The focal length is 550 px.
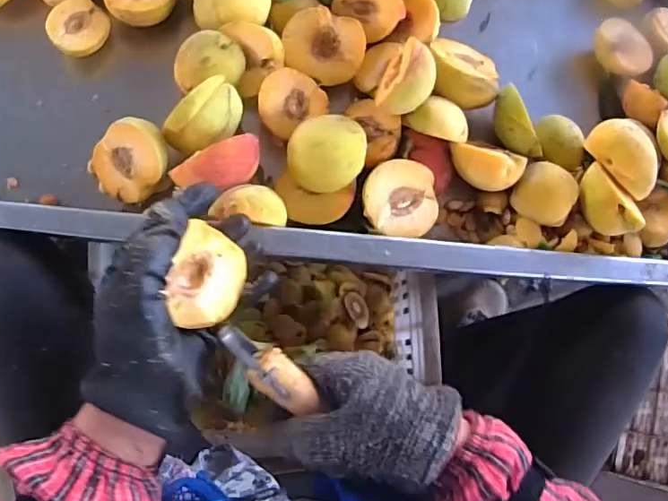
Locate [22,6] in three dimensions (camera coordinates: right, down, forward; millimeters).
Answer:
(-314, -253, 463)

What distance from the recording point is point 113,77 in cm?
46.5

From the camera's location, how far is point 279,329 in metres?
0.648

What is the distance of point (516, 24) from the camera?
52.5 cm

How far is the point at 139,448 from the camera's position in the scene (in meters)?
0.290

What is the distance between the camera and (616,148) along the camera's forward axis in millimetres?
420

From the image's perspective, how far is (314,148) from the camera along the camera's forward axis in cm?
40.6

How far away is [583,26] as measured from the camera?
546mm

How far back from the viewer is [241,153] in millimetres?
398

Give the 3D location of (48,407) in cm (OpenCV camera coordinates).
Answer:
(-21.1, 12.3, 36.6)

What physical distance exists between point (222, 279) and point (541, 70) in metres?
0.396

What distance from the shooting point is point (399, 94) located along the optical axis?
1.329 ft

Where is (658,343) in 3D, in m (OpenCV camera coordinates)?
(0.289, 0.083, 0.422)
